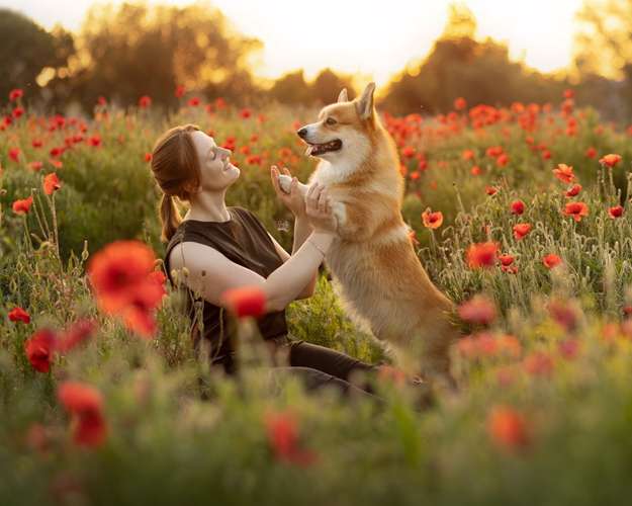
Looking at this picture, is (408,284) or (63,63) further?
(63,63)

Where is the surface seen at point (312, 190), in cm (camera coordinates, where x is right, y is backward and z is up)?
(-1, -357, 26)

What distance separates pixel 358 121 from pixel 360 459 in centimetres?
285

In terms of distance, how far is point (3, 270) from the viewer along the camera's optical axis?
4.43 meters

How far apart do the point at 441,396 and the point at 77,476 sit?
2.55 feet

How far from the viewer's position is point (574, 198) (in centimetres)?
485

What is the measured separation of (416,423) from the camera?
2059mm

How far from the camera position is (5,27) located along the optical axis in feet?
68.2

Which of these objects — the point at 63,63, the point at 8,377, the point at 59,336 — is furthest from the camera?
the point at 63,63

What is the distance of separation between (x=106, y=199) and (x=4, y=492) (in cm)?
582

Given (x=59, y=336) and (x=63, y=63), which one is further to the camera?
(x=63, y=63)

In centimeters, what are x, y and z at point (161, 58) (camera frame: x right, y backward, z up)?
(-395, -2166, 496)

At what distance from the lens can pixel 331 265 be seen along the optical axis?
420 centimetres

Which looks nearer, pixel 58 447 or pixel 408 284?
pixel 58 447

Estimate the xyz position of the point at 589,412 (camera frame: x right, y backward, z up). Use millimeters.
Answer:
(501, -1557, -292)

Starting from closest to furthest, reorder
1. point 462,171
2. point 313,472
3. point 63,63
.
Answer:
point 313,472, point 462,171, point 63,63

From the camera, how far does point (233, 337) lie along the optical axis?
3.50m

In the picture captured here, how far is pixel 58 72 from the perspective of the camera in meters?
21.1

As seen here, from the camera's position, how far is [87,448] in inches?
67.2

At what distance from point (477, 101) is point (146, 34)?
32.8 ft

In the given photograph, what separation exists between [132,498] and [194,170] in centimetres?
220

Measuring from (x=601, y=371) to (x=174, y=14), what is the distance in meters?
21.4

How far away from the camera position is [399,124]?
26.2 ft
